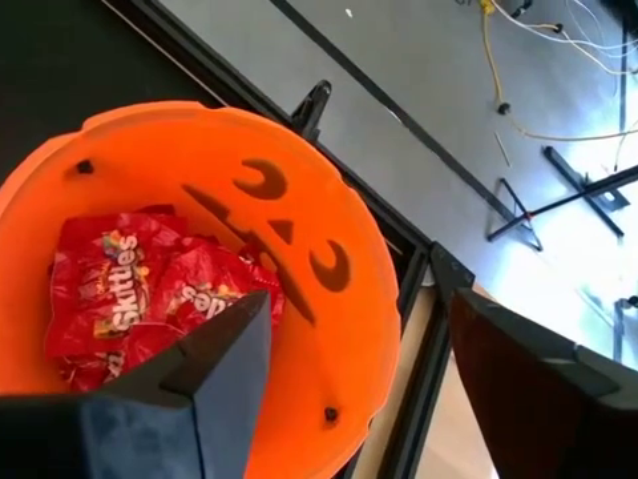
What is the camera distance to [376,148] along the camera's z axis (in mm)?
1741

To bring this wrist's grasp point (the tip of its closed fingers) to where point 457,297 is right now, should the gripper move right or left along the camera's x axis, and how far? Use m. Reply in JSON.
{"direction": "right", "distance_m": 0.021}

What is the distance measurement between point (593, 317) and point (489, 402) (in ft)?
8.395

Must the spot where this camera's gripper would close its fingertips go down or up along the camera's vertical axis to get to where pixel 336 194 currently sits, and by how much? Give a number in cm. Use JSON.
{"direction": "up", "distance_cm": 4.2}

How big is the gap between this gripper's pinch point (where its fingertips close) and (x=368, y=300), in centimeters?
13.2

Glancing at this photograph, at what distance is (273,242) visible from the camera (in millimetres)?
276

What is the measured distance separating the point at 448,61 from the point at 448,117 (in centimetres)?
36.9

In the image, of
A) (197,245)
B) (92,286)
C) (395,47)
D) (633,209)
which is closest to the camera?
(92,286)

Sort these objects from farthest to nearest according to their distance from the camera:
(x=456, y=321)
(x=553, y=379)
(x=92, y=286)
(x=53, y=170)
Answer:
(x=92, y=286)
(x=53, y=170)
(x=456, y=321)
(x=553, y=379)

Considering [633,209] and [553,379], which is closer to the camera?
[553,379]

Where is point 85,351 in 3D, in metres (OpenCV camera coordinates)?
(-0.119, 0.057, 0.221)

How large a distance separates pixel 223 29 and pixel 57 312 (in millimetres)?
1519

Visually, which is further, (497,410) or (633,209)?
(633,209)

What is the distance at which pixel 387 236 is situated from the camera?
40.8 centimetres

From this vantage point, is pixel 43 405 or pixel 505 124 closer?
pixel 43 405

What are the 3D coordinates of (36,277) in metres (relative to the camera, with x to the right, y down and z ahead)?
(-0.137, 0.018, 0.209)

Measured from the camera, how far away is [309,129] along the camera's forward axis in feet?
1.235

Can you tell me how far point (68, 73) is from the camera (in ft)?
1.014

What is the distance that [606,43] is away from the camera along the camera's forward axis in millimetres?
3446

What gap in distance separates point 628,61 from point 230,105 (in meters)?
4.335

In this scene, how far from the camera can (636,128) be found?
3.145 m

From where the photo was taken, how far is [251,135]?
0.721 ft

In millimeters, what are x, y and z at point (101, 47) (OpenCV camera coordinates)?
(-166, -147, 328)

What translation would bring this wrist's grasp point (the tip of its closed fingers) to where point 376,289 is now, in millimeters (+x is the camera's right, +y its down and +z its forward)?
(20, 9, 127)

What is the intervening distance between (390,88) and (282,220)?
5.885 ft

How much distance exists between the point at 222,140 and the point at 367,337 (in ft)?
0.419

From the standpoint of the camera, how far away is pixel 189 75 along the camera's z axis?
0.357 m
